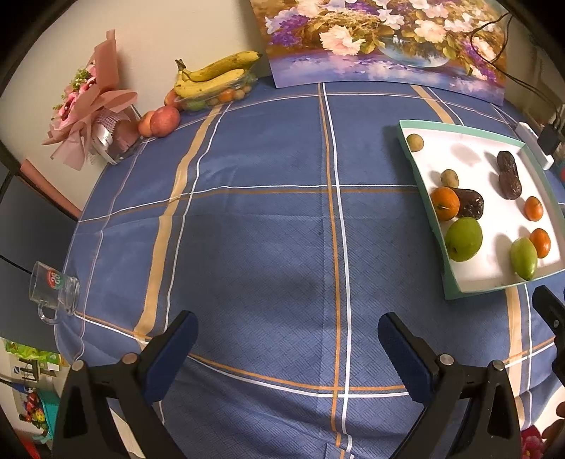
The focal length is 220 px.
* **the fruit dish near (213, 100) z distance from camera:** 38.3 centimeters
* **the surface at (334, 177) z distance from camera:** 24.1 centimeters
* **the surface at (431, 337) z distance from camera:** 15.2 centimeters
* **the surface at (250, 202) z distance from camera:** 25.1 centimeters
